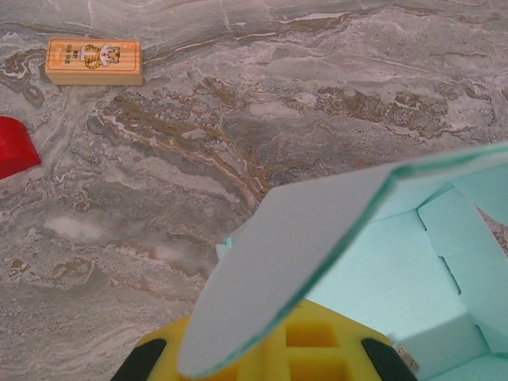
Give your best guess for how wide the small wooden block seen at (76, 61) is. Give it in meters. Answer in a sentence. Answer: A gripper closing on the small wooden block seen at (76, 61) needs an opening of about 0.032m.
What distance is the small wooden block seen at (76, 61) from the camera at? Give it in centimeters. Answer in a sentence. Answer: The small wooden block seen at (76, 61) lies at roughly 21.0cm from the camera.
